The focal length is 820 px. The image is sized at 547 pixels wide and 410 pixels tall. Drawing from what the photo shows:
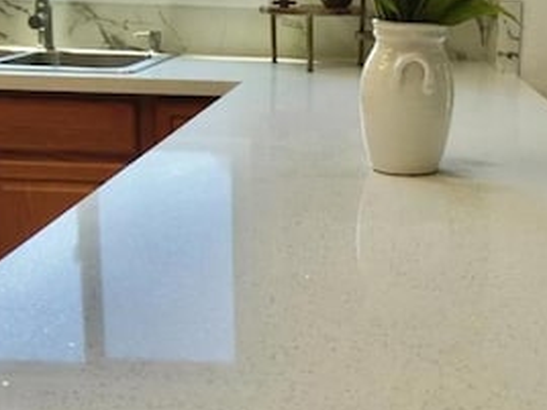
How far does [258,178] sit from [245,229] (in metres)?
0.21

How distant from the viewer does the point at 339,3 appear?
2.32m

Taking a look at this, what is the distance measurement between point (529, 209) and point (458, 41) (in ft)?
5.59

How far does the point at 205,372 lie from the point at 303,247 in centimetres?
27

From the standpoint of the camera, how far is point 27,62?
2.61 metres

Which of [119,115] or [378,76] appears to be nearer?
[378,76]

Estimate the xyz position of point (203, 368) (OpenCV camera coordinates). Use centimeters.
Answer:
(-4, 11, 56)

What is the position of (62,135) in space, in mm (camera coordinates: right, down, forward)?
(-539, -183, 2201)

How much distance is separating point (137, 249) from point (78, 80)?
1424 mm

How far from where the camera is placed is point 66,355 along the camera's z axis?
58 centimetres

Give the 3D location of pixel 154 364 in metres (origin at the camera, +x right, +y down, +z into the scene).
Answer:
(-0.08, 0.10, 0.56)

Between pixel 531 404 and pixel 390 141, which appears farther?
pixel 390 141

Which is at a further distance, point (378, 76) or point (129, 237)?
point (378, 76)

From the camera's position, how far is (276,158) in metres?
1.18

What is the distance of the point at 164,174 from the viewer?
1074 mm

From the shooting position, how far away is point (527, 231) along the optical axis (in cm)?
85

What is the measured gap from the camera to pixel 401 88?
3.51ft

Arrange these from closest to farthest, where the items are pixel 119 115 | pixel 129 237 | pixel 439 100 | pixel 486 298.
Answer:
pixel 486 298
pixel 129 237
pixel 439 100
pixel 119 115

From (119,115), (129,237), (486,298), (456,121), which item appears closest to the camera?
(486,298)

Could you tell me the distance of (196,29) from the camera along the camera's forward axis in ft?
8.87

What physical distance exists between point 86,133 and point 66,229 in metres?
1.37

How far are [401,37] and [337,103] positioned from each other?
0.63m

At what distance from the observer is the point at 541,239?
2.71ft
